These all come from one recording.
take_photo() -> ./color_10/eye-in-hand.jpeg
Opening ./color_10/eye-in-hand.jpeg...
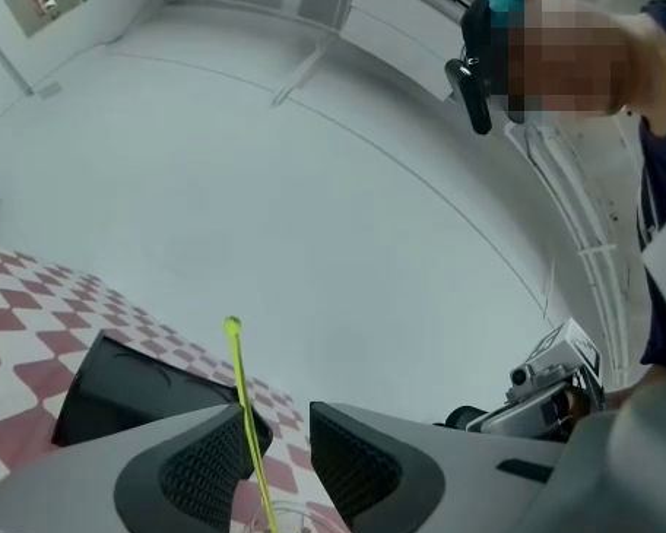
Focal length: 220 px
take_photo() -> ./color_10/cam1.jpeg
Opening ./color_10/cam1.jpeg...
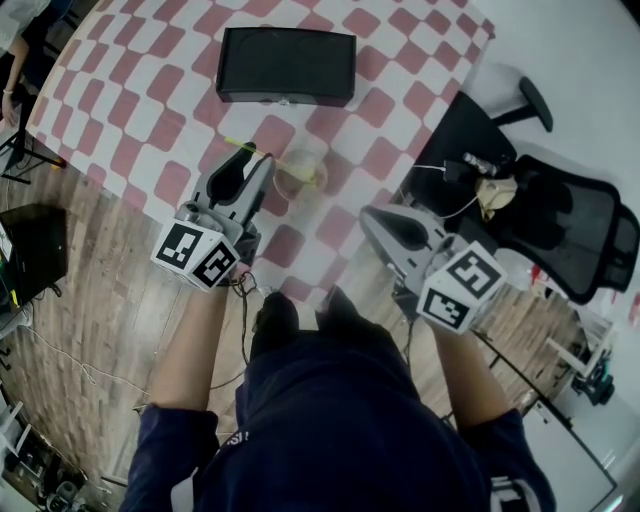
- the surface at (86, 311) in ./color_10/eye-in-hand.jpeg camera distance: 31.3 cm
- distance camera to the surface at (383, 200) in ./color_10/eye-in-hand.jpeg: 116.9 cm
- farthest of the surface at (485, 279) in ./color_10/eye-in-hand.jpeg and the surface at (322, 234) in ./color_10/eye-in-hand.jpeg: the surface at (485, 279) in ./color_10/eye-in-hand.jpeg
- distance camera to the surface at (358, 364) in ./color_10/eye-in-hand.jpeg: 92.0 cm
